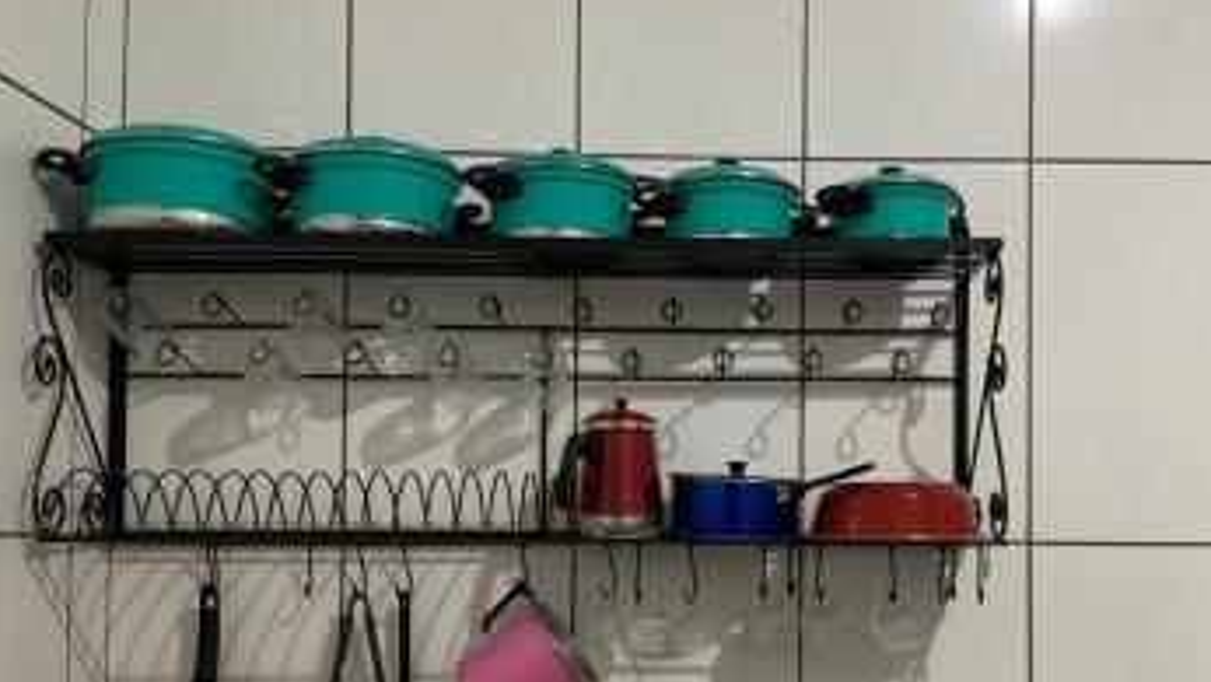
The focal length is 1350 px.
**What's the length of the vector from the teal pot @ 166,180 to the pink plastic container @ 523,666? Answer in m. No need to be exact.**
0.8 meters.

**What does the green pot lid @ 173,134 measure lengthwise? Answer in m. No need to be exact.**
0.2 meters.

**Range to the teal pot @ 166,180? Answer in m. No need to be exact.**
1.7 meters.

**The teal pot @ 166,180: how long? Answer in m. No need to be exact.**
0.3 meters.

